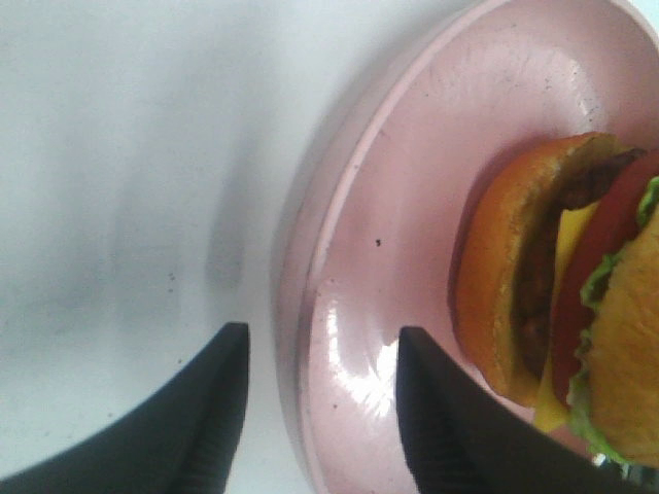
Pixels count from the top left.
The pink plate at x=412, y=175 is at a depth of 6.3 in.
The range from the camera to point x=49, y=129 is 4.2 in.
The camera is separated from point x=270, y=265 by 5.7 in.
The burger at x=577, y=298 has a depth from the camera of 5.7 in.
